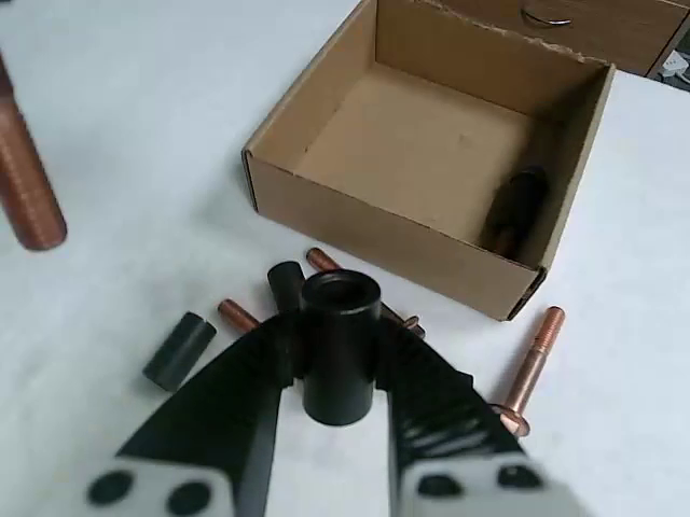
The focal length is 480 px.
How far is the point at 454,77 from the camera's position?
327mm

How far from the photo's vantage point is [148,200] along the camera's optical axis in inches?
11.00

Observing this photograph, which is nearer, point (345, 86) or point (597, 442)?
point (597, 442)

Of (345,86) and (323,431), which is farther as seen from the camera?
(345,86)

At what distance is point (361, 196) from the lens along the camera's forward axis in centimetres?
28.6

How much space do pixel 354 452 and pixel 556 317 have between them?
0.12 meters

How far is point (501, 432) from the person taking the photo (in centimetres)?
8.9

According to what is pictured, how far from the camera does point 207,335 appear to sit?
22.8 centimetres

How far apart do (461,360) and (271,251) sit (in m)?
0.12

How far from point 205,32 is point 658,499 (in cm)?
39.0

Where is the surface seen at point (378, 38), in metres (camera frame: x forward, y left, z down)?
(0.330, -0.016, -0.149)

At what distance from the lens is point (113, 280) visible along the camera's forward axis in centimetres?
25.3

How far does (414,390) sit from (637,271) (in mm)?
218

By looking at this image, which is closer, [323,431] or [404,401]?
[404,401]

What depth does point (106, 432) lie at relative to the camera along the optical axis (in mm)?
216

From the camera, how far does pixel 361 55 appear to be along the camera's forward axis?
322mm

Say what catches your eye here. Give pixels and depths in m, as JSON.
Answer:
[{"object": "black sleeve", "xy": [340, 345], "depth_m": 0.121}]

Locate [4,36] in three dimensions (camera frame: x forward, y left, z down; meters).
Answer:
(0.348, 0.254, -0.162)
